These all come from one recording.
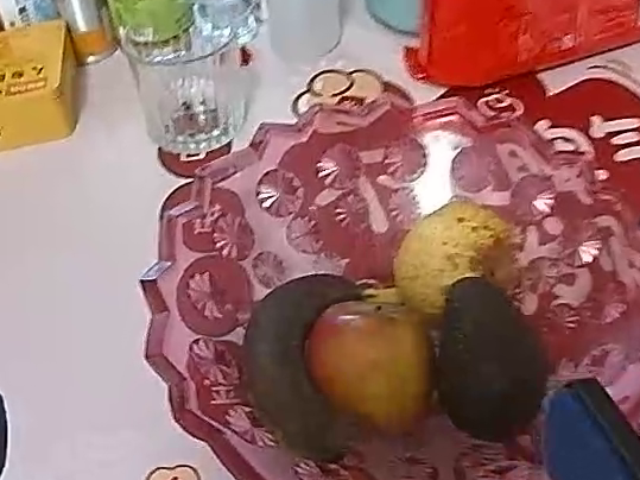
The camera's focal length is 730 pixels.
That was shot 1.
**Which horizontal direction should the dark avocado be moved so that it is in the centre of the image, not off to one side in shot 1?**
Left.

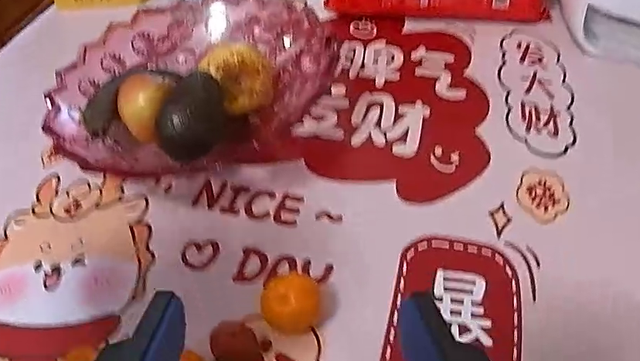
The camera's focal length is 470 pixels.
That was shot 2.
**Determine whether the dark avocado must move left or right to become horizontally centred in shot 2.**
Right.

